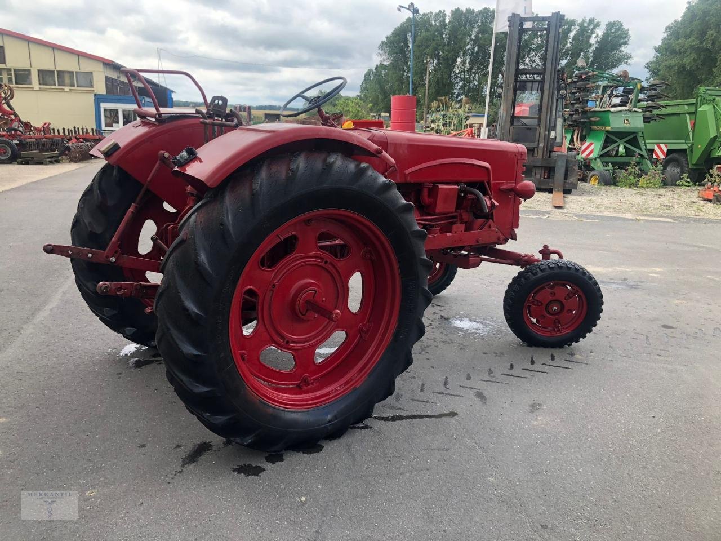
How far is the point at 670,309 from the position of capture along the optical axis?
4.50 meters

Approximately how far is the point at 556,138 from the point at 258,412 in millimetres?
11183

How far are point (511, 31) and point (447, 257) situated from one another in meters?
8.50

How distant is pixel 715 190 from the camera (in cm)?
1105

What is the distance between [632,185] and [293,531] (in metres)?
13.7

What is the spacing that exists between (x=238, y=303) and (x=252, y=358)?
35 centimetres

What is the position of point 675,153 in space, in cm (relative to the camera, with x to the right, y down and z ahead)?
(879, -326, 1441)

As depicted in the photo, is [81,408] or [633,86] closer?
[81,408]

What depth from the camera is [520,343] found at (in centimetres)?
373

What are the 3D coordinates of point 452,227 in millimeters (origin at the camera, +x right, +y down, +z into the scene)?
(603, -280, 3402)

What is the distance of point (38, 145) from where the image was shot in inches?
706

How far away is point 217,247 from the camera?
1.91 metres

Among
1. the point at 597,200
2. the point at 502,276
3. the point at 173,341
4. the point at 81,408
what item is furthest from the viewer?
the point at 597,200

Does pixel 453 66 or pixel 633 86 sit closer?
pixel 633 86

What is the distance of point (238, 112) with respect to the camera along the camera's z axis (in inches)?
113

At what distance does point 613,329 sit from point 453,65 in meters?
43.5

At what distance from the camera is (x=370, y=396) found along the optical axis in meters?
2.49

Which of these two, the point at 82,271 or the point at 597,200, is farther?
the point at 597,200

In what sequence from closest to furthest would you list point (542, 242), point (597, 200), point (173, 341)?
point (173, 341) → point (542, 242) → point (597, 200)

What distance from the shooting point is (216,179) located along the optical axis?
1.90m

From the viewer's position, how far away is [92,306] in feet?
9.66

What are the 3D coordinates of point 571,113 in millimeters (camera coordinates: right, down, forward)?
(5788, -4304, 14180)

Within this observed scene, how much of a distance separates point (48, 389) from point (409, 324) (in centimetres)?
198
